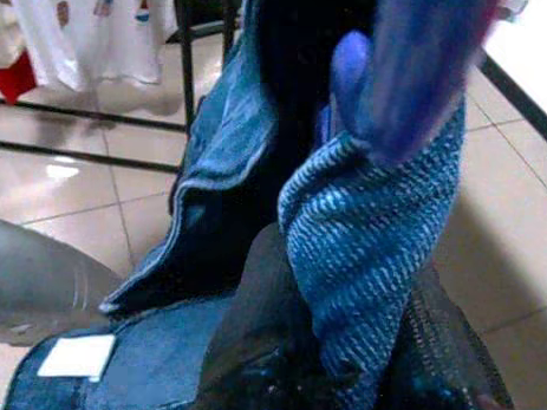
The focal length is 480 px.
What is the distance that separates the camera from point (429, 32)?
0.170ft

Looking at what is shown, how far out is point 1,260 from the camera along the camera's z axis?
0.368 metres

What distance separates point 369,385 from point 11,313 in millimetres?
392

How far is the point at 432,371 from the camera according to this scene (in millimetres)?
55

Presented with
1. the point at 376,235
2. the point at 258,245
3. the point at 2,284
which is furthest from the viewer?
the point at 2,284

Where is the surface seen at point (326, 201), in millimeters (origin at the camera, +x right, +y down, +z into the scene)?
(6, 0, 58)

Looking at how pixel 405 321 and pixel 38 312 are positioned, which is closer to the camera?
pixel 405 321

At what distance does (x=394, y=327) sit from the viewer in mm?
60

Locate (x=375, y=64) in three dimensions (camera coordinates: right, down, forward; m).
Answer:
(0.013, -0.018, 0.060)

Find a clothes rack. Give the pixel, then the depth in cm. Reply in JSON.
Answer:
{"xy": [184, 38], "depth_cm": 74.1}

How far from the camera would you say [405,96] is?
5.9 cm

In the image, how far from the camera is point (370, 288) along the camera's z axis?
0.057 meters

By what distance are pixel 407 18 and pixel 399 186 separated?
1.9cm

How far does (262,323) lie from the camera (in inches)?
2.38

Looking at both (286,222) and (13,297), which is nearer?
(286,222)

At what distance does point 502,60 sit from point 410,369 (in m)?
0.378

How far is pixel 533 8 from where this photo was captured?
1.408 ft
